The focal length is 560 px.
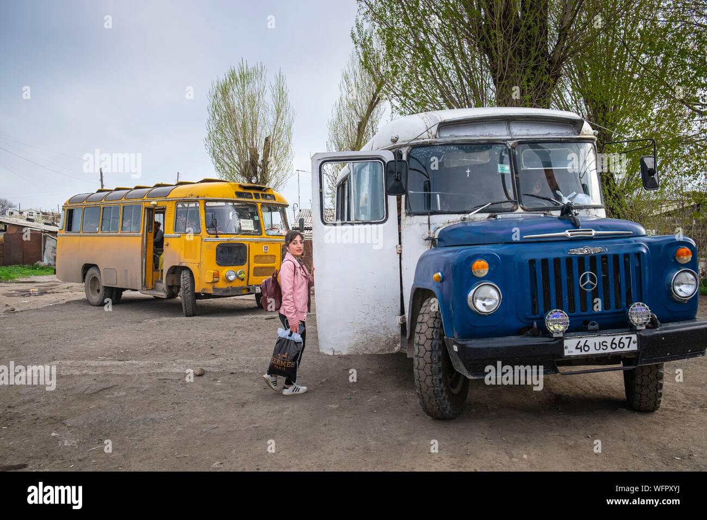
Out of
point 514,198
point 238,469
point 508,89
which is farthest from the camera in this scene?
point 508,89

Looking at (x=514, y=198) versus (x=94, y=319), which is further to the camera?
(x=94, y=319)

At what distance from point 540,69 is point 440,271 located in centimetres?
826

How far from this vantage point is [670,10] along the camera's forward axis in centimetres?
1095

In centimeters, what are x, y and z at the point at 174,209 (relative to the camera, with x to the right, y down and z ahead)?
(-380, -107, 1191)

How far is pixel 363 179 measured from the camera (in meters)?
5.68

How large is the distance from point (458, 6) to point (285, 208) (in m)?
5.69

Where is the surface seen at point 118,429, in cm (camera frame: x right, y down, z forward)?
(-196, 141, 466)

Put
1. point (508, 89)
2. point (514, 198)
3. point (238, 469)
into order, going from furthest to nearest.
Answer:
point (508, 89), point (514, 198), point (238, 469)

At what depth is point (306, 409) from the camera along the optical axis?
199 inches

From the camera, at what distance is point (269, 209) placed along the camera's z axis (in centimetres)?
1270

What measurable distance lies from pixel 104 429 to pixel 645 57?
472 inches

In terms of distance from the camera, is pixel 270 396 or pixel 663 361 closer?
pixel 663 361

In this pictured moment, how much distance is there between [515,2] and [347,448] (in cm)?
932

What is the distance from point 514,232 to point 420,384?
4.43 ft

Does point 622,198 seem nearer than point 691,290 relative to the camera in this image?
No

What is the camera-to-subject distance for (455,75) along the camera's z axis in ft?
36.8

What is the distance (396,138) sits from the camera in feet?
17.6

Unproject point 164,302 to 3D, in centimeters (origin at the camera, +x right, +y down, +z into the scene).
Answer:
(-495, 112, 1466)

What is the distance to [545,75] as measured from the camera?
35.4 ft

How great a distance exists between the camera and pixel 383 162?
207 inches

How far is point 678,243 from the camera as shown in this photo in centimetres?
398

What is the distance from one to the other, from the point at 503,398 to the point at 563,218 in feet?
5.81
